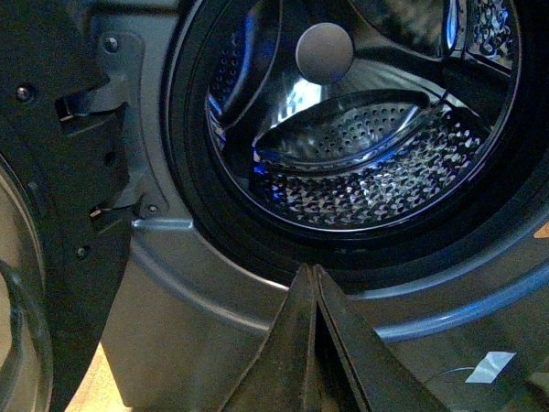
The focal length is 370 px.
Which sits closer to the camera, the point at <461, 193> or the point at <5, 84>, in this frame?
Comparing the point at <461, 193> and the point at <5, 84>, the smaller distance from the camera belongs to the point at <5, 84>.
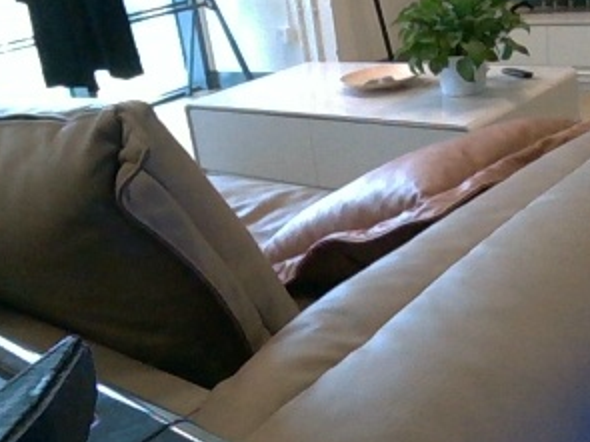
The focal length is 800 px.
Which sits closer to the camera, the point at <489, 165> or the point at <109, 333>, in this frame?
Comparing the point at <489, 165> and the point at <109, 333>, the smaller distance from the camera belongs to the point at <109, 333>.
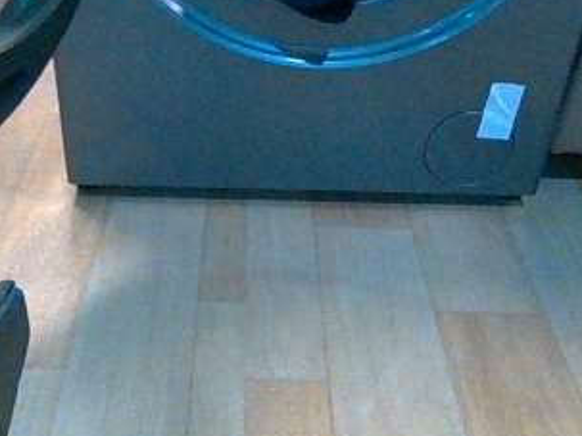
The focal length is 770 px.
Which sits closer to the camera, the point at <369, 310> or the point at <56, 402>, in this frame?
Comparing the point at <369, 310> and the point at <56, 402>, the smaller distance from the camera belongs to the point at <56, 402>.
